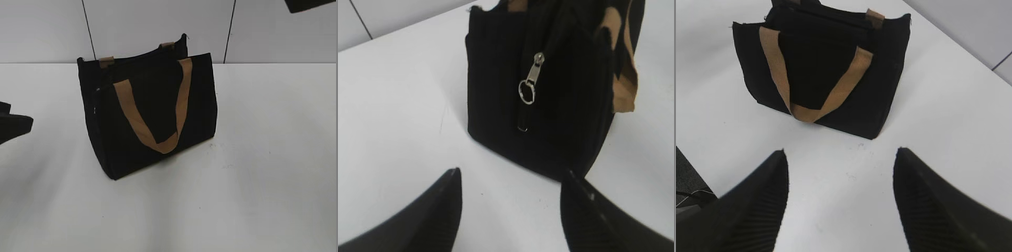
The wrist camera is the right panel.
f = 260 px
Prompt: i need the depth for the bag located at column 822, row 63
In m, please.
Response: 0.358

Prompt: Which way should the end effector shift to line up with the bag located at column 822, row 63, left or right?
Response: left

